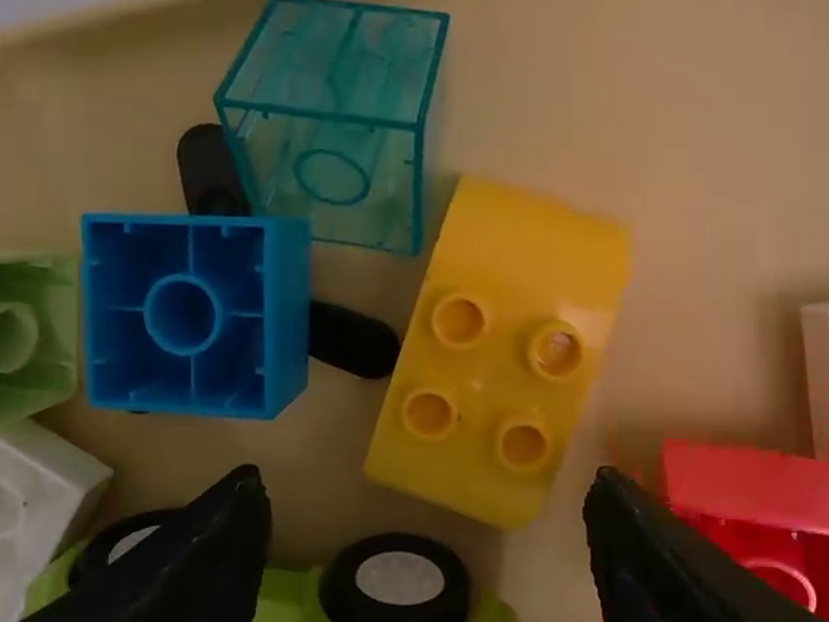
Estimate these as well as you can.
If a wiper moved rightward across the whole photo, which would it pass later, the small red plastic block at 790,515 or the white block at 25,489?
the small red plastic block
If objects are stored in an array ordered by image column, with index 0 at the left, which gets the last index: the white block at 25,489 or the blue block at 196,298?
the blue block
In image terms, which way, right or left, should the gripper shift to go from the small red plastic block at 790,515 over to the yellow block at 514,316?
left
Which side of the yellow block at 514,316, right or left as the camera sees it, would you poke so that it slides closer to the blue block at 196,298?
right
Reading the picture as a north-up map, is the small red plastic block at 790,515 further south than the blue block at 196,298?
yes
